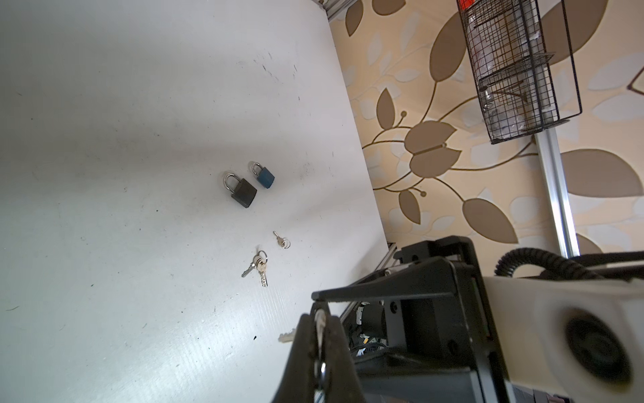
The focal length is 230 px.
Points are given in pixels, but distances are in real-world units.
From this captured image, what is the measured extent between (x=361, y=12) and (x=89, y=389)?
888mm

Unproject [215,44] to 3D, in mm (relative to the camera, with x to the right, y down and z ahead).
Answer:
(-165, -227, 349)

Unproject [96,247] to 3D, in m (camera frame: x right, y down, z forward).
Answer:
(-0.212, 0.041, 0.211)

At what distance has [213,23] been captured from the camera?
353 millimetres

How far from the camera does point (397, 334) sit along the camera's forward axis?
0.499ft

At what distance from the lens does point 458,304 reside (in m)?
0.121

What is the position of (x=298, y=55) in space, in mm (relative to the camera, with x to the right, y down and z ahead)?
(-54, -312, 513)

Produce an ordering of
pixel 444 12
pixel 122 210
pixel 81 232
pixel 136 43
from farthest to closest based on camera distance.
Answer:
1. pixel 444 12
2. pixel 136 43
3. pixel 122 210
4. pixel 81 232

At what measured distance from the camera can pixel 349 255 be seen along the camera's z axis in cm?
53.3

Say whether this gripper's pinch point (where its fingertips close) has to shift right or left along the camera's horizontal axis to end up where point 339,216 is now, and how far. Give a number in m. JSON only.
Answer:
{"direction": "right", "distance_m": 0.043}

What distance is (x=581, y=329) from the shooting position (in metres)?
0.084

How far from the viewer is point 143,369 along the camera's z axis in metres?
0.221

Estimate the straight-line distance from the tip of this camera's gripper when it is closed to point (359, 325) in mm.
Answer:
452

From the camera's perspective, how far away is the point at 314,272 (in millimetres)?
433

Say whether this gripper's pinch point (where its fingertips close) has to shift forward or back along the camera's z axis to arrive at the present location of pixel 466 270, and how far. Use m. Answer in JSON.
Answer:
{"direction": "forward", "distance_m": 0.035}

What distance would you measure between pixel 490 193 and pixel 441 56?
36.0 centimetres

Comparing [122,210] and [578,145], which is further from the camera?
[578,145]

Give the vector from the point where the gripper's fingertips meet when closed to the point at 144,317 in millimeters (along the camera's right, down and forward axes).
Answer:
(-180, 60, 135)

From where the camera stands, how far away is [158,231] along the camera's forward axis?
0.824ft

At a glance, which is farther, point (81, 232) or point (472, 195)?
point (472, 195)

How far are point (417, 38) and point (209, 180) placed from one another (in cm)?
64.0

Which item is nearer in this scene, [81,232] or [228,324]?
[81,232]

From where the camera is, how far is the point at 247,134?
0.366 metres

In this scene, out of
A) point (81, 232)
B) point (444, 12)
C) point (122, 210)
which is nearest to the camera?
point (81, 232)

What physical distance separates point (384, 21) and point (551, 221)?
0.650 metres

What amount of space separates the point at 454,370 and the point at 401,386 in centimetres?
2.7

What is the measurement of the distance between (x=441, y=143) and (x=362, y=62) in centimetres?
33.9
